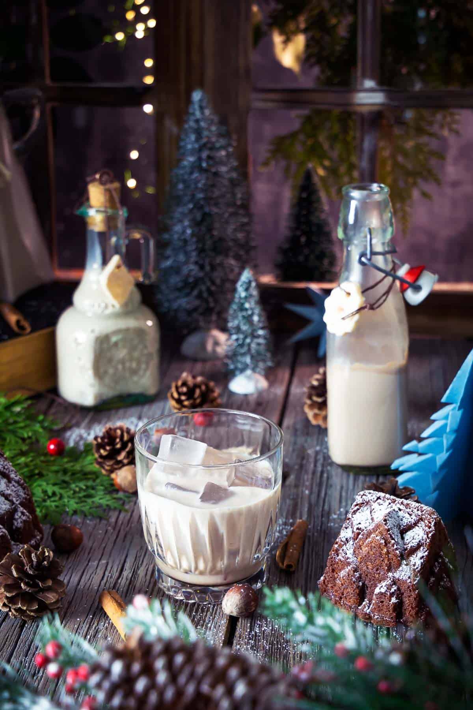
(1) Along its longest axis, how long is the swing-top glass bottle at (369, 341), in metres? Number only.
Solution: 0.184
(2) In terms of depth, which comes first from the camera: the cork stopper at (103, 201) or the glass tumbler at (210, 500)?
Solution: glass tumbler
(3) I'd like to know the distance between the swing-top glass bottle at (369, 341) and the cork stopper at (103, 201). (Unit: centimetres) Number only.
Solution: 23.5
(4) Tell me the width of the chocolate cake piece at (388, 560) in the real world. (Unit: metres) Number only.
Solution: 0.073
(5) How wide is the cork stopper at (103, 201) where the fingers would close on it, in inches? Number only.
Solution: 0.9
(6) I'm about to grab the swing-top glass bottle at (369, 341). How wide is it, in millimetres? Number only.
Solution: 53
